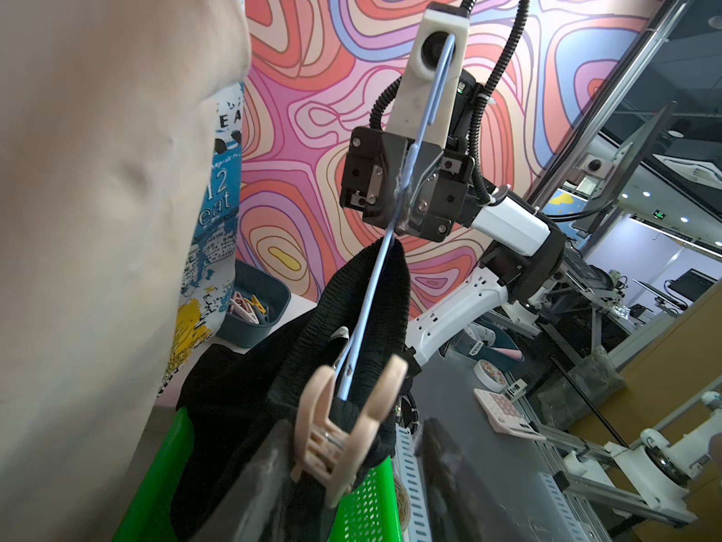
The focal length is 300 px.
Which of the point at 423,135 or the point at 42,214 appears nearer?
the point at 42,214

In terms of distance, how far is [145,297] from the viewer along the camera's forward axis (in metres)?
0.137

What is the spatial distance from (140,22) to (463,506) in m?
0.136

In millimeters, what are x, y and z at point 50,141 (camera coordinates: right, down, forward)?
(-84, -33, 80)

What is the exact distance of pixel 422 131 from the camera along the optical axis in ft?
0.707

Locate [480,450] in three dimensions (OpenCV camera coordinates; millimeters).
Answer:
(248, 349, 635)

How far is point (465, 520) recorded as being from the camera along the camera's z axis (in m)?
0.061

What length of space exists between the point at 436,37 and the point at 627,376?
8.758 feet

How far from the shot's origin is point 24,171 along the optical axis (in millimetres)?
79

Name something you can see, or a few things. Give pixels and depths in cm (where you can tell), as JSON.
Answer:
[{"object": "blue bin", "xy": [254, 300], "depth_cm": 64.4}, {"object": "pale pink clothespin", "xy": [360, 438]}]

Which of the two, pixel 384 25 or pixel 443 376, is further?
pixel 443 376

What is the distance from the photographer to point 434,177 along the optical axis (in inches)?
9.49

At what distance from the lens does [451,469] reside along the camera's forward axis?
0.237ft

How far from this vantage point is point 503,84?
637 millimetres

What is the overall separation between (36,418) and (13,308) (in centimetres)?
4.3

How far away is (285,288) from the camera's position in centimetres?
64.7

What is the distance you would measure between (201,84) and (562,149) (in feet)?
2.708

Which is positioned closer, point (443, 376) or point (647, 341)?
point (443, 376)
